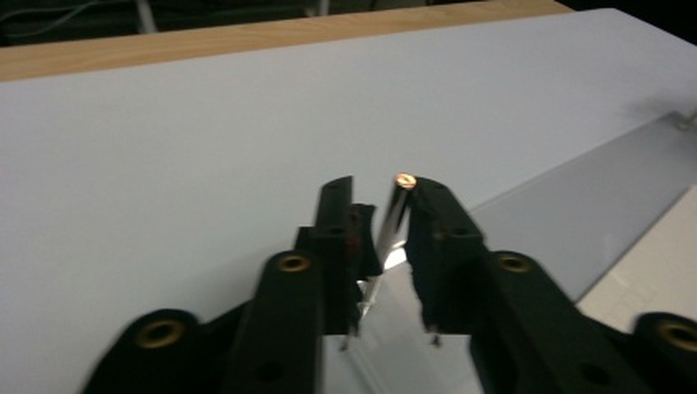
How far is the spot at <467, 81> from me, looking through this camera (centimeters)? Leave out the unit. 28.5
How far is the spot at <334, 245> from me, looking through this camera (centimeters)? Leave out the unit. 7.3
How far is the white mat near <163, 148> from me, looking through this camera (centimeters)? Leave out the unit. 18.7
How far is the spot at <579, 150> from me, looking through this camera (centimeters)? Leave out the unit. 24.3
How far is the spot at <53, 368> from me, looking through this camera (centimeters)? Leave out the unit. 11.5
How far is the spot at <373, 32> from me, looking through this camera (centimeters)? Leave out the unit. 36.8
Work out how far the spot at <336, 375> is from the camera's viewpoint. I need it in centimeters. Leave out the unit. 12.6
